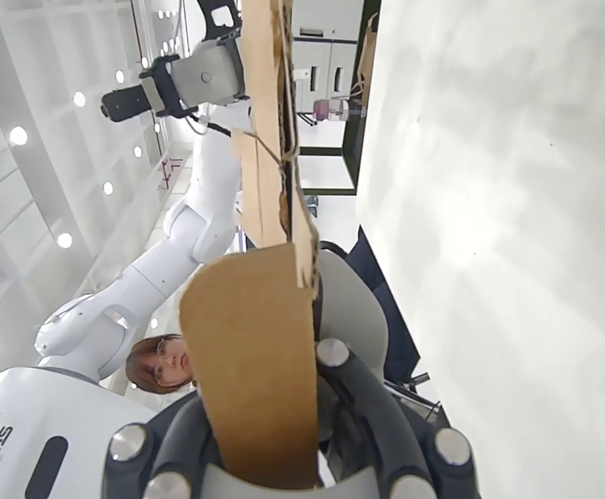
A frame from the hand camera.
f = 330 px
**I want to know how far the spot at 157,295 is from the camera. Reply in plain English.**
Looking through the camera, the spot at 157,295 is about 557 millimeters away.

**Report the point-to-point distance between the spot at 64,9 and the spot at 391,116. Reply in plain English.**
distance from the spot at 64,9 to the spot at 391,116 is roughly 6653 millimeters

**Which sits further from the lens, the spot at 548,105 or the spot at 391,244? Reply in plain English.**
As for the spot at 391,244 and the spot at 548,105, the farther away is the spot at 391,244.

